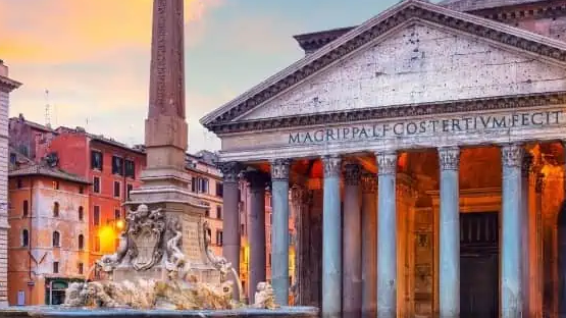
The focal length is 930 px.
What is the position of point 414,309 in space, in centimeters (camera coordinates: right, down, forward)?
(538, 614, 3782)

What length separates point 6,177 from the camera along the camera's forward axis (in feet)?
162

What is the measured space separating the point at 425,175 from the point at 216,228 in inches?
1371

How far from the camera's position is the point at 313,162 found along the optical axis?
128ft

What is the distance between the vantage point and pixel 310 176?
40.2m

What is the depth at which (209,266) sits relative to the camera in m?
17.5

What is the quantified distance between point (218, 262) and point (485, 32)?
15.7 m

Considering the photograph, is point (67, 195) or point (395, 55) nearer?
point (395, 55)

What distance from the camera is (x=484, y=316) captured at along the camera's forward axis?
37.7m

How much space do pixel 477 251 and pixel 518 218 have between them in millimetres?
8745

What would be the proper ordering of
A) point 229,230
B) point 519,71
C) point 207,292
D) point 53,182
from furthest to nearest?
point 53,182 > point 229,230 > point 519,71 > point 207,292

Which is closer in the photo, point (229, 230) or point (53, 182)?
point (229, 230)

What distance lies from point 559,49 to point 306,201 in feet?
48.0

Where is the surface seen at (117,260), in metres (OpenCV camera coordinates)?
(-2.95, 1.83, 17.17)

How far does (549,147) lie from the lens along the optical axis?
3355 cm

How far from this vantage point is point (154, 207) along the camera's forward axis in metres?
17.0

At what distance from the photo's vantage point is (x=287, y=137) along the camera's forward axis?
33631mm

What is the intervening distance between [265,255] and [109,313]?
70.5 feet

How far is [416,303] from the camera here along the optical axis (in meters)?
38.0

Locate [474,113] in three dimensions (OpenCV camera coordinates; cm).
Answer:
(629, -149, 3020)

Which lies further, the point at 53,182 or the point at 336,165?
the point at 53,182

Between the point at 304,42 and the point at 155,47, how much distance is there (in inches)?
965

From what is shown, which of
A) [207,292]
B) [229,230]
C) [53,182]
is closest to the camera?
[207,292]
